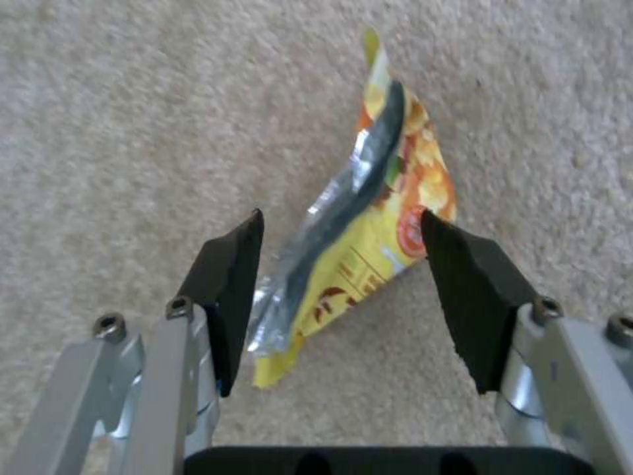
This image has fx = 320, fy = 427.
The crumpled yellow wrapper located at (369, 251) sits 5.5 inches from the camera.
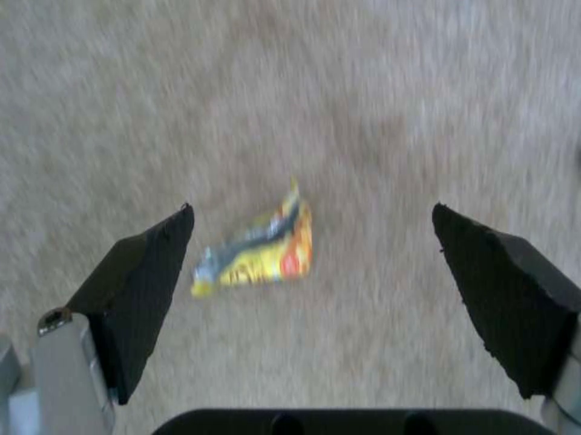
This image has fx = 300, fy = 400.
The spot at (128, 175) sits 10.3 inches from the camera.
